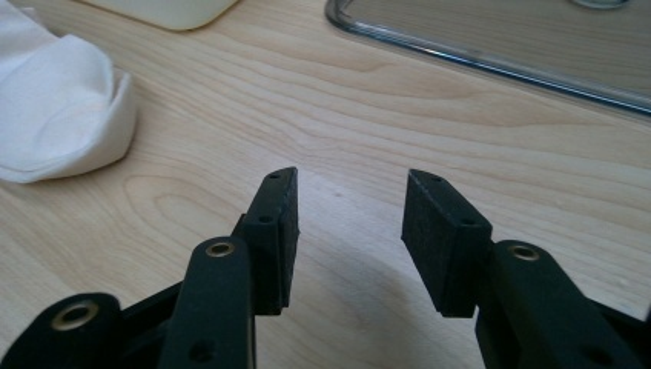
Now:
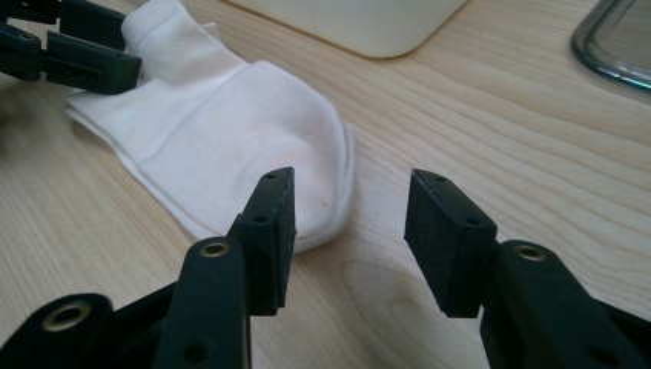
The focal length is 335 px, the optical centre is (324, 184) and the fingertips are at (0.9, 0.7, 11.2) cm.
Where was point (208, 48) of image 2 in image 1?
[21, 24]
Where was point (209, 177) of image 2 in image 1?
[16, 134]
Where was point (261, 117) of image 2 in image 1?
[67, 80]
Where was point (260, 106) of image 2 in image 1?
[66, 72]
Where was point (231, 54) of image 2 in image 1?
[45, 32]
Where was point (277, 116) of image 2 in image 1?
[80, 77]
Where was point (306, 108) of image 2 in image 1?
[101, 69]
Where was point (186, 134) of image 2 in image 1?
out of view
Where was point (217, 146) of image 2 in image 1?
[25, 109]
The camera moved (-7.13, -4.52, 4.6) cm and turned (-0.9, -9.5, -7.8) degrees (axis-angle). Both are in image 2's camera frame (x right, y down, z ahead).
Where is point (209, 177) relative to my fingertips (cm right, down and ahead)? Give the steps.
In image 1: (16, 134)
Lens distortion: small
With the camera's turn undone = (16, 134) rotated by (0.9, 9.5, 7.8) degrees = (113, 102)
Disparity in x = 113 − 209 = -96 px
Pixels from centre = 113 − 324 = -211 px
Depth = (focal length × move right − pixels from centre × move ahead) / disparity = (335 × (-7.13) − (-211) × 4.6) / (-96) = (-2388.55 − (-970.6)) / (-96) = -1417.95 / (-96) = 14.8 cm
Right of the camera = (x − centre x) × depth / focal length = (209 − 324) × 14.8 / 335 = -5.1 cm
Down from the camera = (y − centre y) × depth / focal length = (177 − 184) × 14.8 / 335 = -0.3 cm
From the fingertips = (right, down, depth) − fingertips = (-5.1, -0.3, 14.8) − (0.9, 0.7, 11.2) = (-6.0, -1.0, 3.6) cm
Between the fingers? no
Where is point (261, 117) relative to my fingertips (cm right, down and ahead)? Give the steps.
In image 1: (67, 80)
Lens distortion: small
With the camera's turn undone = (67, 80) rotated by (0.9, 9.5, 7.8) degrees = (159, 58)
Disparity in x = 159 − 261 = -102 px
Pixels from centre = 159 − 324 = -165 px
Depth = (focal length × move right − pixels from centre × move ahead) / disparity = (335 × (-7.13) − (-165) × 4.6) / (-102) = (-2388.55 − (-759)) / (-102) = -1629.55 / (-102) = 16.0 cm
Right of the camera = (x − centre x) × depth / focal length = (261 − 324) × 16.0 / 335 = -3.0 cm
Down from the camera = (y − centre y) × depth / focal length = (117 − 184) × 16.0 / 335 = -3.2 cm
From the fingertips = (right, down, depth) − fingertips = (-3.0, -3.2, 16.0) − (0.9, 0.7, 11.2) = (-3.9, -3.9, 4.8) cm
Between the fingers? no
